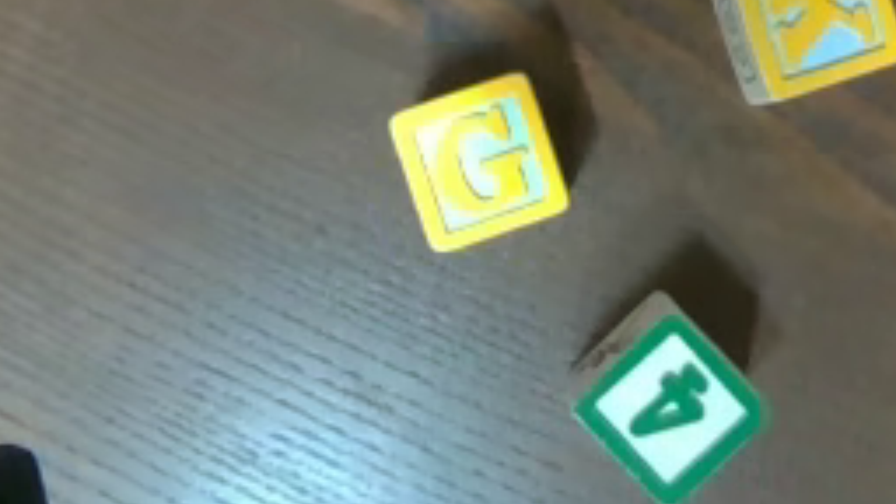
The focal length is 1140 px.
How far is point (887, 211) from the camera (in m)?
0.263
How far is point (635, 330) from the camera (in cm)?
24.4
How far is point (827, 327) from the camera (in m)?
0.262
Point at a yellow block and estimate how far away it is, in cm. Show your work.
Pixel: (477, 159)
Edges: (455, 92), (503, 231)
Apparent size = √((503 − 455)² + (231 − 92)²) = 147 px
Real size ≈ 3.0 cm
Distance = focal length × real size ÷ apparent size = 1140 × 3.0 ÷ 147 = 23.3 cm
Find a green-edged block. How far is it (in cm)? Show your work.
Pixel: (670, 414)
Edges: (618, 461), (727, 357)
Apparent size = √((727 − 618)² + (461 − 357)²) = 151 px
Real size ≈ 3.1 cm
Distance = focal length × real size ÷ apparent size = 1140 × 3.1 ÷ 151 = 23.4 cm
